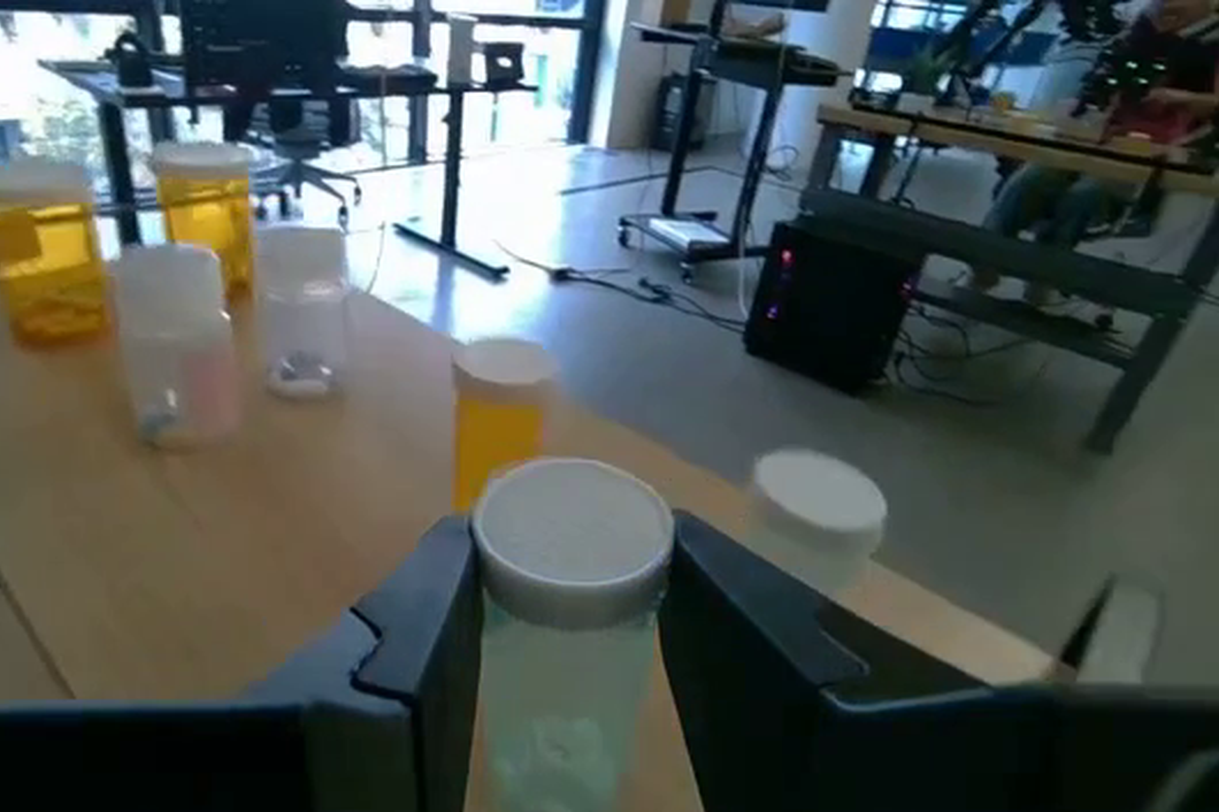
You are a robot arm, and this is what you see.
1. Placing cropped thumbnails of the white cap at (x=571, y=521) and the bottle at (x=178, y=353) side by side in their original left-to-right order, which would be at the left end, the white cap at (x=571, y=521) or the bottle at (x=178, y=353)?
The bottle.
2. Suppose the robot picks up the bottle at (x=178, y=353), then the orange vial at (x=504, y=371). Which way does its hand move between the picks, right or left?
Right.
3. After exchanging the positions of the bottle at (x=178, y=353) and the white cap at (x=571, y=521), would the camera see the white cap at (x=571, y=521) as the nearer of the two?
No.
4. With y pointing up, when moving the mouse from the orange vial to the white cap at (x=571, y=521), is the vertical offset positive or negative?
Negative.
